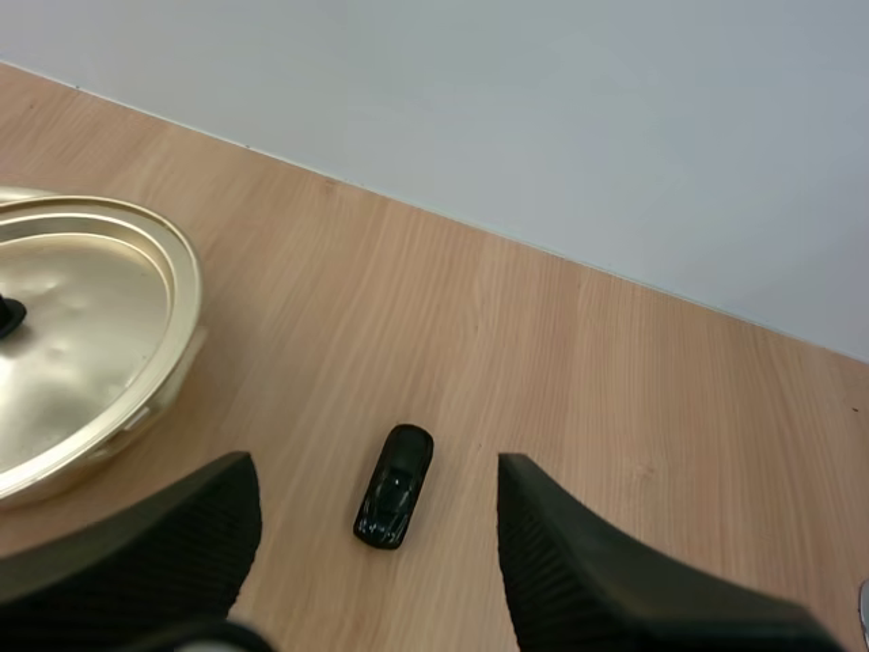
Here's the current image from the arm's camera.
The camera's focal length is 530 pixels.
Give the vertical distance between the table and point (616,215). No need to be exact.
About 54 mm.
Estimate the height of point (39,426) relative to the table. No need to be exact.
About 71 mm.
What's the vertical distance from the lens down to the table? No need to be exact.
About 296 mm.
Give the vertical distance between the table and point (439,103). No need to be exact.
About 92 mm.
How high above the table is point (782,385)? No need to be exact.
About 0 mm.
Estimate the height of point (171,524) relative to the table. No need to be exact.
About 199 mm.
